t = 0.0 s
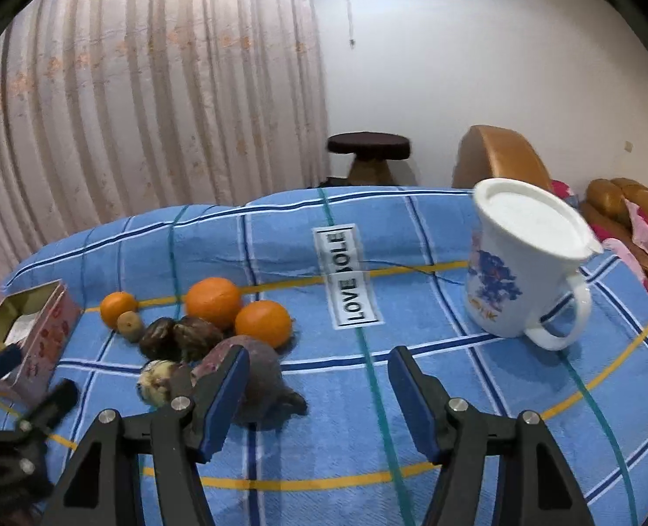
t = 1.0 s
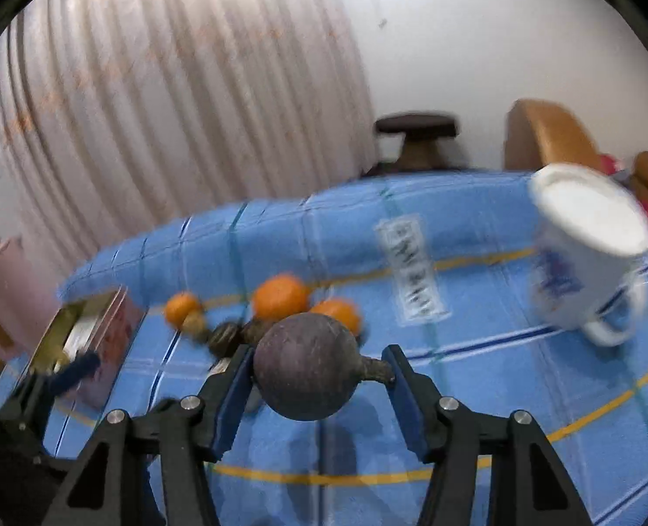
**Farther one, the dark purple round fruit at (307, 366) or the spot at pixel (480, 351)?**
The spot at pixel (480, 351).

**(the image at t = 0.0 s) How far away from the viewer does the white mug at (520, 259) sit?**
12.7 cm.

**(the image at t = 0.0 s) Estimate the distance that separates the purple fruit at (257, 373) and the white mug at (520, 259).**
15.9 cm.

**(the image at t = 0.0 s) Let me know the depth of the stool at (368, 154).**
170.6 cm.

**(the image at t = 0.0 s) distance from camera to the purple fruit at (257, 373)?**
12.1 cm.

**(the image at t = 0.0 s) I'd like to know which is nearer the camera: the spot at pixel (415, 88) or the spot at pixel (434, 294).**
The spot at pixel (434, 294).

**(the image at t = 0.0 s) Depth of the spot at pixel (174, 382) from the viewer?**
12.8 cm.

